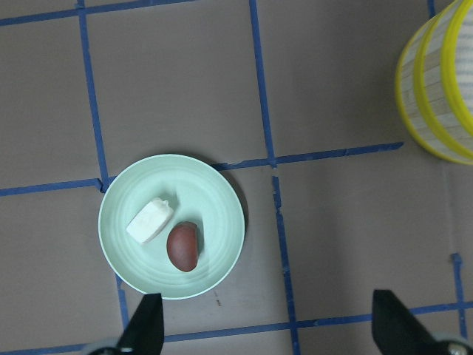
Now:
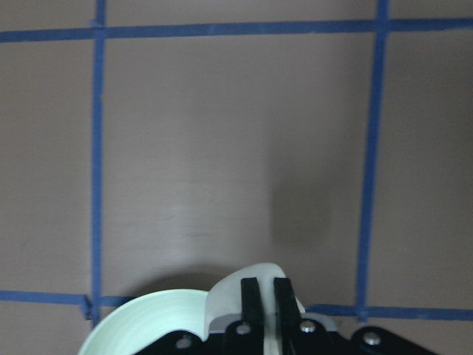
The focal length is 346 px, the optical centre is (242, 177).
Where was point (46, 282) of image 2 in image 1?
[69, 175]
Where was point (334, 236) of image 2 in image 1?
[248, 115]
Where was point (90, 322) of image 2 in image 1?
[101, 197]
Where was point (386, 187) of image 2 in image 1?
[274, 80]
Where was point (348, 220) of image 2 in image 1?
[255, 104]
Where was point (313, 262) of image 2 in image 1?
[238, 134]
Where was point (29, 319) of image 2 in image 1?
[61, 202]
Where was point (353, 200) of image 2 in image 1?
[256, 91]
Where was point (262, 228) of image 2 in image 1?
[203, 117]
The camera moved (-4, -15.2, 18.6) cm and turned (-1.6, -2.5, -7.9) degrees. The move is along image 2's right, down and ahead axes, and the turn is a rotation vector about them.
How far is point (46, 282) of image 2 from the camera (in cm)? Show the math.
Same point in image 1: (69, 175)
Lens distortion: small
With the camera's turn undone = (69, 175) rotated by (1.6, 2.5, 7.9) degrees = (90, 143)
Parallax in y = 143 − 282 = -139 px
Pixels from centre = 143 − 177 = -34 px
Depth = (focal length × move down − pixels from centre × move ahead) ÷ parallax = (346 × (-15.2) − (-34) × 18.6) ÷ (-139) = (-5259.2 − (-632.4)) ÷ (-139) = -4626.8 ÷ (-139) = 33.3 cm
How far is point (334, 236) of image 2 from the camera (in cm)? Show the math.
Same point in image 1: (248, 115)
Lens distortion: small
With the camera's turn undone = (248, 115) rotated by (1.6, 2.5, 7.9) degrees = (272, 107)
Parallax in y = 107 − 236 = -129 px
Pixels from centre = 107 − 177 = -70 px
Depth = (focal length × move down − pixels from centre × move ahead) ÷ parallax = (346 × (-15.2) − (-70) × 18.6) ÷ (-129) = (-5259.2 − (-1302)) ÷ (-129) = -3957.2 ÷ (-129) = 30.7 cm
